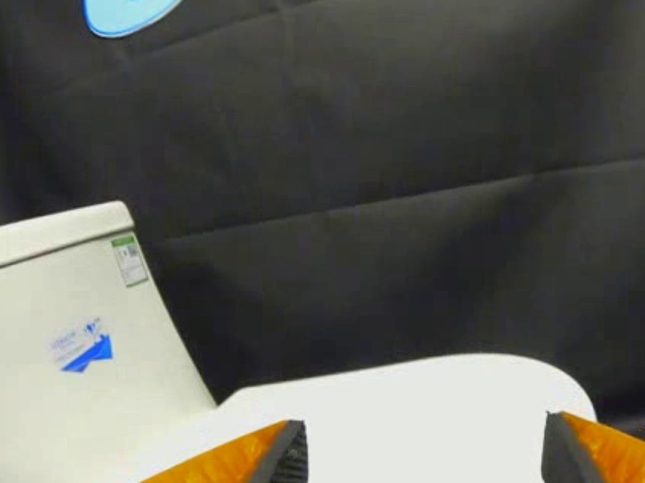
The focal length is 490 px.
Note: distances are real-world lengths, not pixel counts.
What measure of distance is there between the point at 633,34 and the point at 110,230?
84.5 cm

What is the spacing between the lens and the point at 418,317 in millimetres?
839

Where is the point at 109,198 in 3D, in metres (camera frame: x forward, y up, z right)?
(0.960, 0.093, -0.454)

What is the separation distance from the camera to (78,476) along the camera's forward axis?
0.417 metres

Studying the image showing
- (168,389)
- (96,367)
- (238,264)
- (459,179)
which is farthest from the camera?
(238,264)

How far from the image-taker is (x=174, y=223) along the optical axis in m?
0.928

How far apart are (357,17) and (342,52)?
74mm

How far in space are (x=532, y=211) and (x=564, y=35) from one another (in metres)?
0.337

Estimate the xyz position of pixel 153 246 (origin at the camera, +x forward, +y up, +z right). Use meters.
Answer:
(0.957, -0.014, -0.346)

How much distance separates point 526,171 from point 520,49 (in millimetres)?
228

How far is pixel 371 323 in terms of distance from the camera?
2.841ft

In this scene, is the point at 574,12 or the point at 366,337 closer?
the point at 574,12

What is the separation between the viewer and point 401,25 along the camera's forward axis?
28.19 inches

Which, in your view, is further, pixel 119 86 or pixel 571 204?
pixel 119 86

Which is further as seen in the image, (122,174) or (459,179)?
(122,174)

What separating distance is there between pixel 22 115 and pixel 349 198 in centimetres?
85.0

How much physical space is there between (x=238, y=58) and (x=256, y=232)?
0.358m

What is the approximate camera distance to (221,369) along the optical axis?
0.992 m

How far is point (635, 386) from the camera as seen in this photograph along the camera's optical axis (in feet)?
2.553

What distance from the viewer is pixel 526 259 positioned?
0.761m

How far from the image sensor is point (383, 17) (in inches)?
28.38

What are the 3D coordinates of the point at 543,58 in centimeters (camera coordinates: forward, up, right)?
(66.5, 33.2, 33.8)

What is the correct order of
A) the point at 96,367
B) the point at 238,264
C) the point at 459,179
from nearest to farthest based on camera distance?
1. the point at 96,367
2. the point at 459,179
3. the point at 238,264
